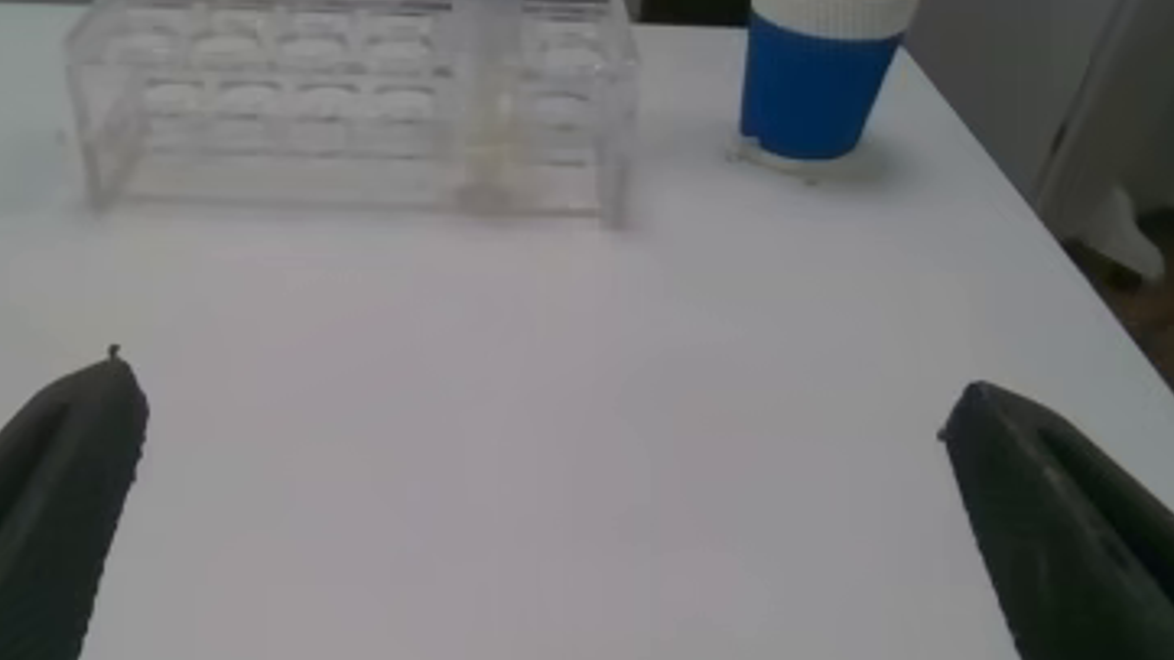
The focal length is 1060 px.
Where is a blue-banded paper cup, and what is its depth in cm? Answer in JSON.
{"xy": [830, 17], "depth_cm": 45.8}
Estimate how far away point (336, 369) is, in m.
0.39
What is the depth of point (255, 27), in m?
0.48
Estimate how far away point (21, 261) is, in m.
0.44
